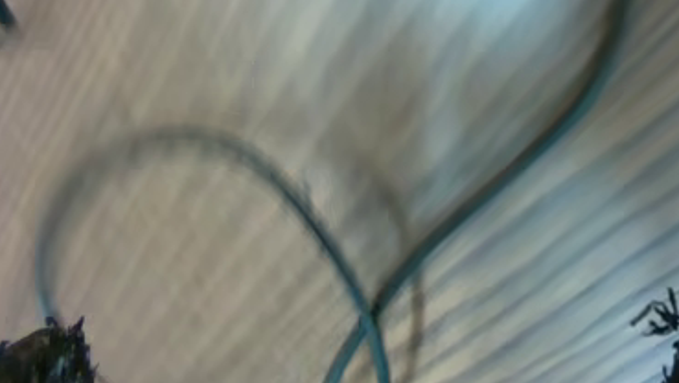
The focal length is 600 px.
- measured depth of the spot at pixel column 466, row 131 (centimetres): 15.6
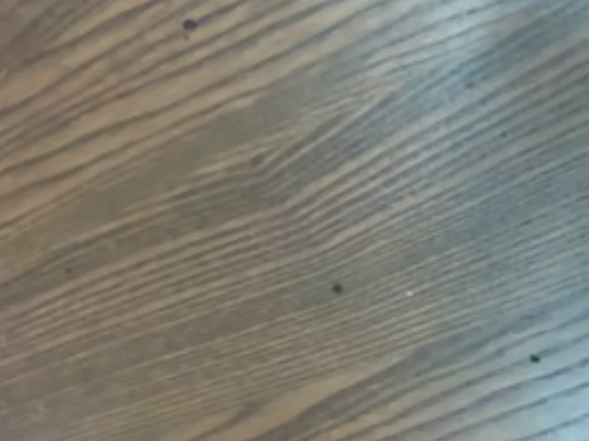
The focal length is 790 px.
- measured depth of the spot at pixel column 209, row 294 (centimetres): 32.1
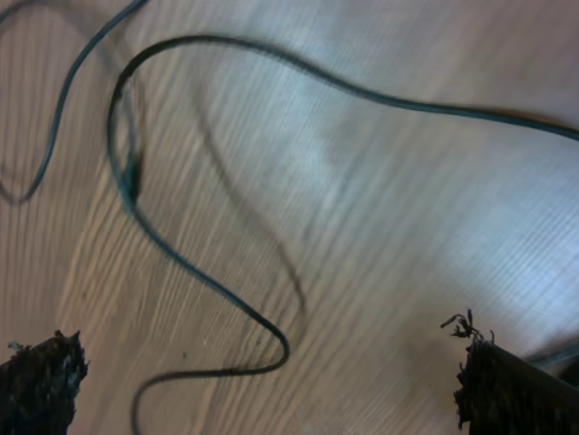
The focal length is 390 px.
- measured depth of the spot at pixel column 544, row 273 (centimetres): 25.5
